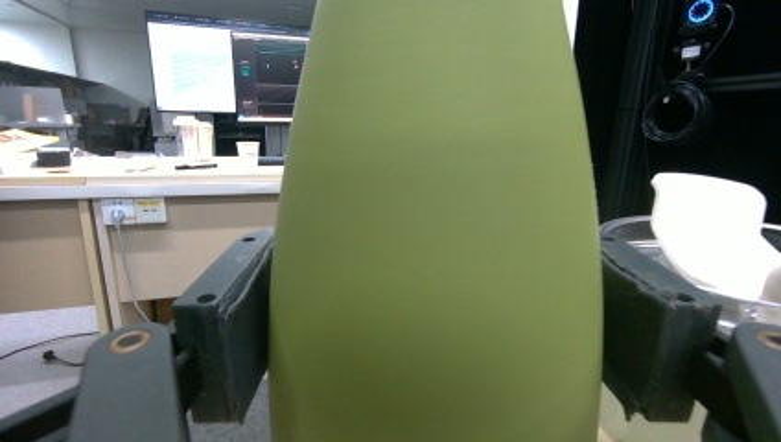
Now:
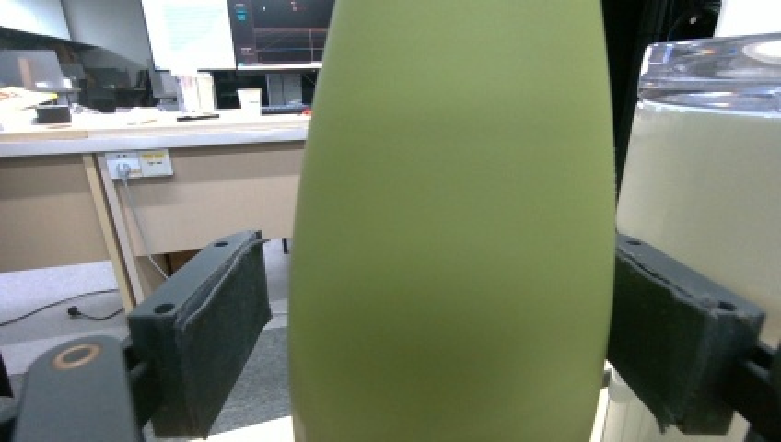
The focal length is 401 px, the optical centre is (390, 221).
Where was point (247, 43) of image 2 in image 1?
[249, 96]
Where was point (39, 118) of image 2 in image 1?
[39, 161]
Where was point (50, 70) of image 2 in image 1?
[53, 106]
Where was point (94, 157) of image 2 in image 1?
[90, 203]
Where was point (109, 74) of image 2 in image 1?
[111, 110]
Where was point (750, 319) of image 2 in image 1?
on the gripper
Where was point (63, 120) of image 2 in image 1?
[62, 164]
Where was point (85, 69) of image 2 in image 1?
[87, 104]
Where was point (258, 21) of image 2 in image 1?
[261, 77]
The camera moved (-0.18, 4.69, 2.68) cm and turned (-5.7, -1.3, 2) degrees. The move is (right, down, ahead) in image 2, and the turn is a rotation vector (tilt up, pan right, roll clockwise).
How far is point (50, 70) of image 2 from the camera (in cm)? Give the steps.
In image 1: (53, 106)
Lens distortion: small
Without the rotation = (53, 106) rotated by (5.7, 1.3, -2) degrees = (53, 76)
Disparity in y = 76 − 70 = 6 px, too small to triangulate
Depth by eye ≈ 342.8 cm
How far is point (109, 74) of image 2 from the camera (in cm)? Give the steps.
In image 1: (111, 110)
Lens distortion: small
Without the rotation = (111, 110) rotated by (5.7, 1.3, -2) degrees = (111, 78)
Disparity in y = 78 − 74 = 4 px, too small to triangulate
Depth by eye ≈ 389.5 cm
